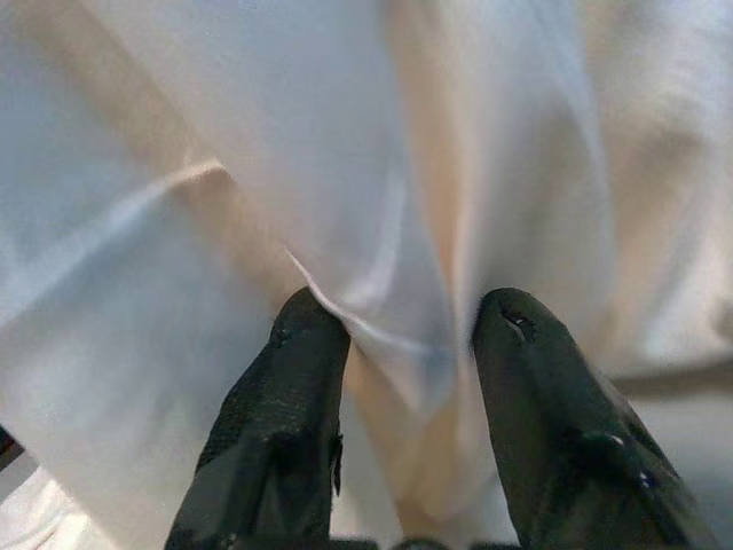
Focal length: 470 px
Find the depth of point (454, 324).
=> About 0.088 meters
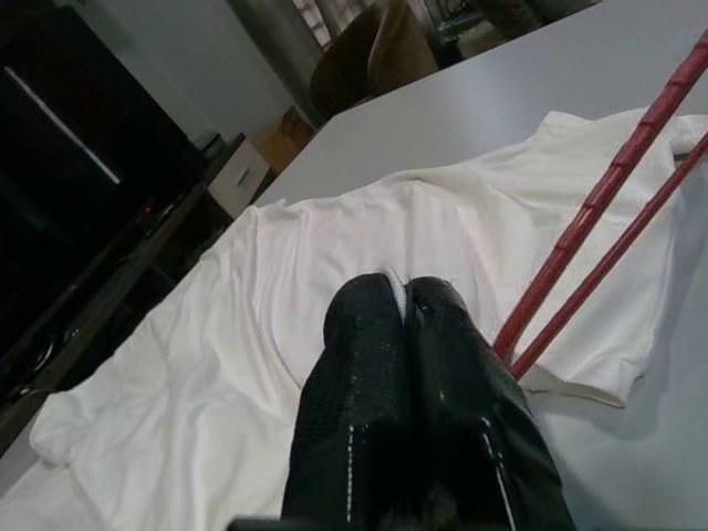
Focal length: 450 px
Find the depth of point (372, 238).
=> About 0.425 meters
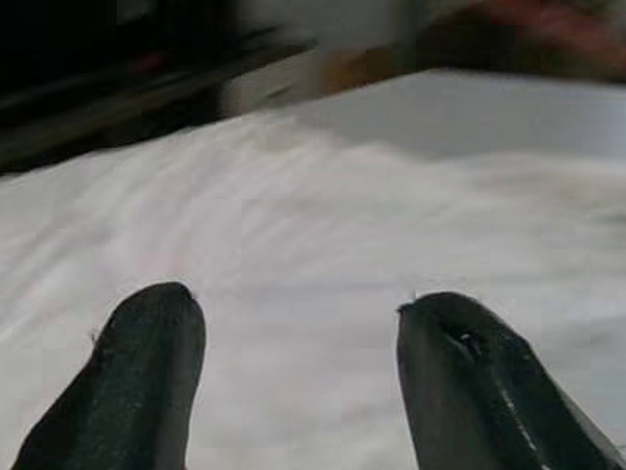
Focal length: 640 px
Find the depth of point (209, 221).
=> About 0.481 meters
